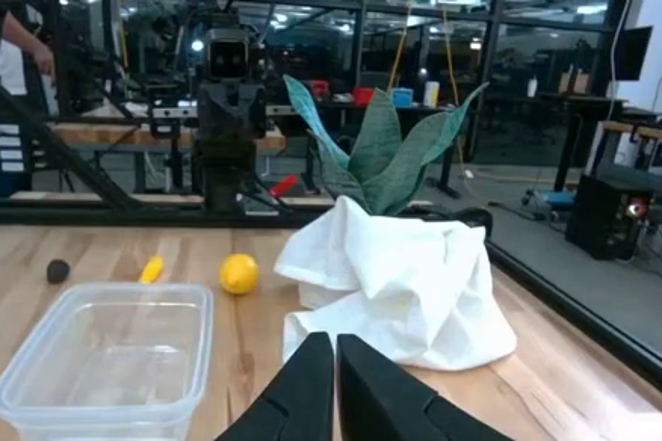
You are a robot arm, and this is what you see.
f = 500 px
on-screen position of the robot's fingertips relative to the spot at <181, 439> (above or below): above
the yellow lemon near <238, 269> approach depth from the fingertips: 15.1 inches
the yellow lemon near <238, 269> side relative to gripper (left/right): left
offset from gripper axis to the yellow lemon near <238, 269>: 2.9 inches left / 4.9 inches down
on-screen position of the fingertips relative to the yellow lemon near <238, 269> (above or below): below
